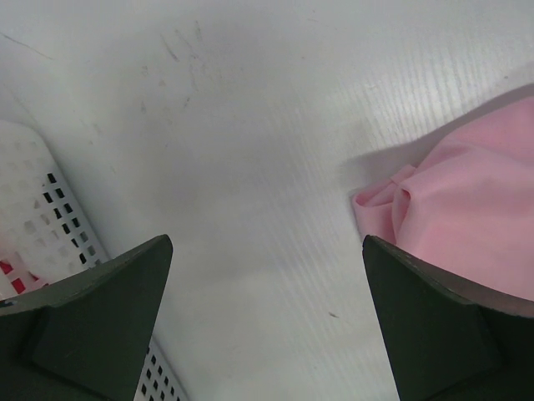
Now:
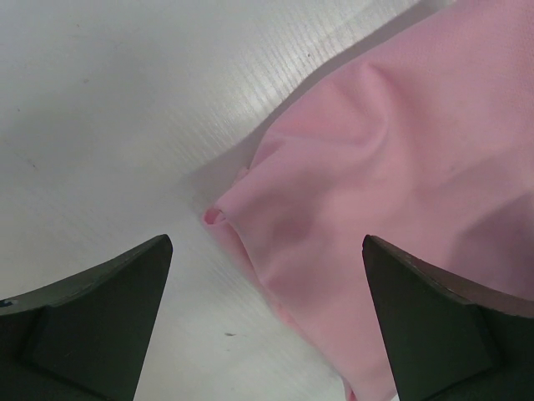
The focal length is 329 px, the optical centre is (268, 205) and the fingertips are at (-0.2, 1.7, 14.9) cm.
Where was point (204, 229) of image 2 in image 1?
[351, 208]
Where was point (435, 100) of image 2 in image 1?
out of view
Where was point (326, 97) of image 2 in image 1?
[519, 117]
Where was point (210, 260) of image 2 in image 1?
[344, 238]
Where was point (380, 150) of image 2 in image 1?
out of view
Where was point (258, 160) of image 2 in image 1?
[431, 161]
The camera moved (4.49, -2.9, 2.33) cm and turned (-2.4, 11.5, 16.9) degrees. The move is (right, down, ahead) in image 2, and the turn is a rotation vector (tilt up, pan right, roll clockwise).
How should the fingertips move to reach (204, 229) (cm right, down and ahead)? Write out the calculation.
Match in image 1: (351, 208)
Lens distortion: small
Corrected for the turn = (351, 208) rotated by (2.4, -11.5, -16.9) degrees = (280, 180)
Parallax in x = 280 - 204 = 76 px
Pixels from centre = 280 - 268 = 12 px
Depth = (focal length * move right - pixels from centre * move ahead) / parallax = (329 * 4.49 - 12 * 2.33) / 76 = (1477.21 - 27.96) / 76 = 1449.25 / 76 = 19.1 cm
Right of the camera = (x - centre x) * depth / focal length = (204 - 268) * 19.1 / 329 = -3.7 cm
Down from the camera = (y - centre y) * depth / focal length = (229 - 205) * 19.1 / 329 = 1.4 cm
Offset = (right, down, depth) - fingertips = (-3.7, 1.4, 19.1) - (-0.2, 1.7, 14.9) = (-3.5, -0.3, 4.2) cm
Would closing now pinch that exact spot? no
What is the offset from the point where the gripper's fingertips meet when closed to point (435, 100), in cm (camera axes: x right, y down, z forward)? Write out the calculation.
Match in image 1: out of view, so can't triangulate
Estimated depth ~ 15.7 cm
Right of the camera = (x - centre x) * depth / focal length = (435 - 268) * 15.7 / 329 = 8.0 cm
Down from the camera = (y - centre y) * depth / focal length = (100 - 205) * 15.7 / 329 = -5.0 cm
Offset = (right, down, depth) - fingertips = (8.0, -5.0, 15.7) - (-0.2, 1.7, 14.9) = (8.2, -6.7, 0.8) cm
Would closing now pinch that exact spot? no
